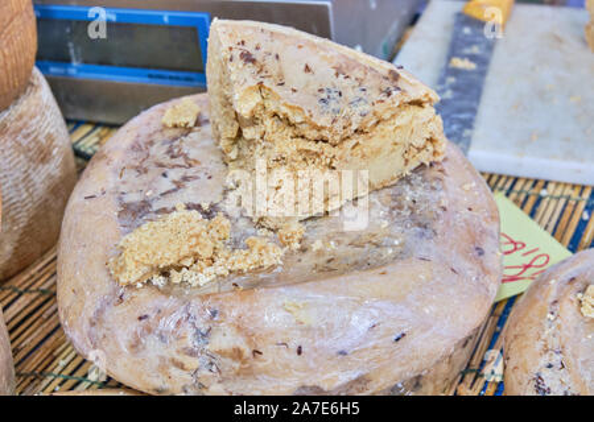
<question>Measure the spot at column 523, row 347 to the cut wedge of cheese at column 313, row 115, straight line.</question>
<answer>Approx. 15.8 cm</answer>
<question>Measure the paper label at column 523, row 249 to the cheese crumb at column 186, row 252, straight line.</question>
<answer>Approx. 23.4 cm</answer>
<question>Measure the spot at column 128, row 244 to the spot at column 248, row 338, straight line.</question>
<answer>Approx. 7.8 cm</answer>
<question>How far away does the paper label sit from the point where this was shot?</question>
<answer>Approx. 59.3 cm</answer>
<question>How far back from the lens is the cut wedge of cheese at column 313, row 115?</question>
<answer>Approx. 48.3 cm</answer>
<question>Depth to the spot at column 248, row 338, please.</question>
<answer>Approx. 44.8 cm</answer>
